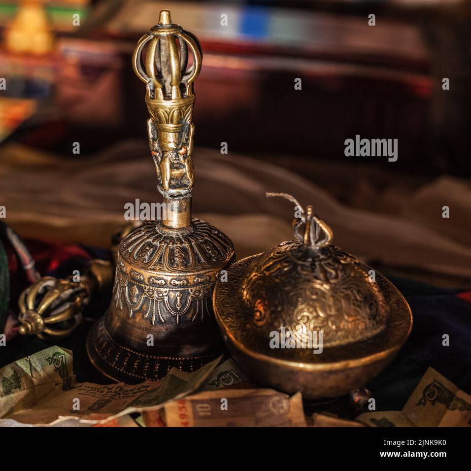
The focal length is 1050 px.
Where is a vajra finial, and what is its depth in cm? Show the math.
Location: (171, 108)
Edge pixels: (163, 10), (177, 227)
Apparent span = √((177 − 163)² + (227 − 10)²) = 217 px
Real span ≈ 10.4 cm
Distance from the camera = focal length × real span ÷ apparent span = 1050 × 10.4 ÷ 217 = 50.3 cm
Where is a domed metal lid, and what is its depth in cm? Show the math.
Location: (310, 301)
Edge pixels: (215, 287), (409, 317)
Apparent span = √((409 − 215)² + (317 − 287)²) = 196 px
Real span ≈ 8.8 cm
Distance from the camera = focal length × real span ÷ apparent span = 1050 × 8.8 ÷ 196 = 47.1 cm
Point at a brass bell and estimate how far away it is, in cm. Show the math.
Location: (171, 243)
Edge pixels: (156, 377), (169, 13)
Apparent span = √((169 − 156)² + (377 − 13)²) = 364 px
Real span ≈ 18.1 cm
Distance from the camera = focal length × real span ÷ apparent span = 1050 × 18.1 ÷ 364 = 52.2 cm
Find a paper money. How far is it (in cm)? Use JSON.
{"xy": [84, 400], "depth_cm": 50.3}
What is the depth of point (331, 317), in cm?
45.9
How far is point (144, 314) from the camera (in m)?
0.525
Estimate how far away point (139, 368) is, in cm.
52.4
